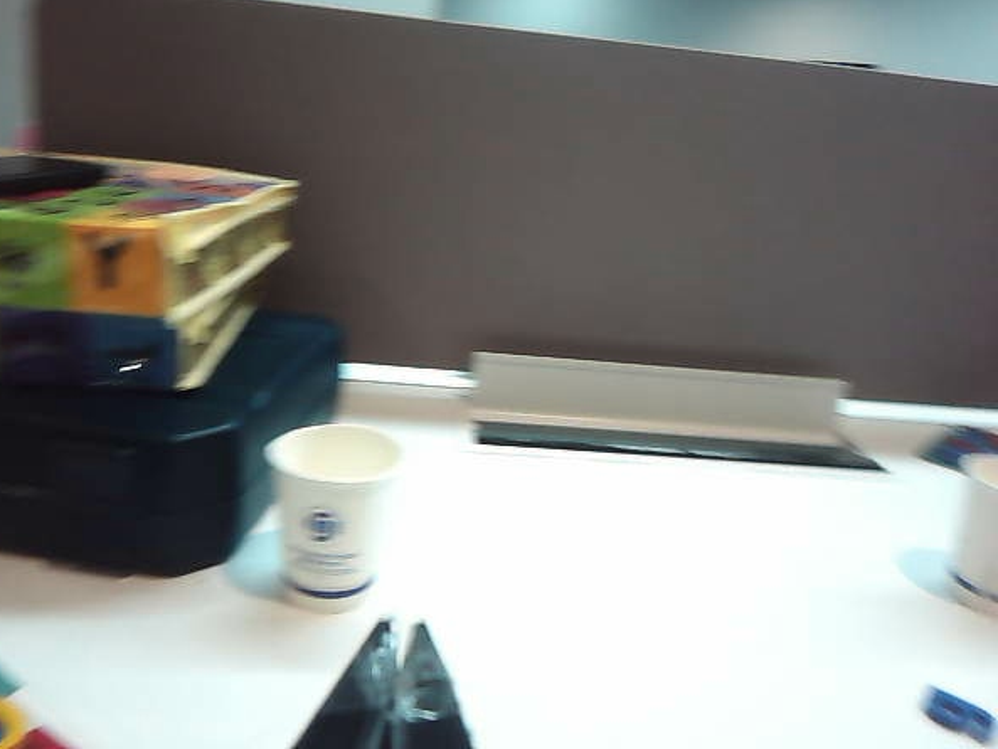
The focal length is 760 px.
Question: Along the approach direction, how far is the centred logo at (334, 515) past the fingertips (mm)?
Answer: 239 millimeters more.

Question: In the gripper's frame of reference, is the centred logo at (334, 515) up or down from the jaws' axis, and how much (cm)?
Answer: Go 19.0 centimeters down.

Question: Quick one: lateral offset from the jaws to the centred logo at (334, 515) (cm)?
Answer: Around 6.6 centimeters left.

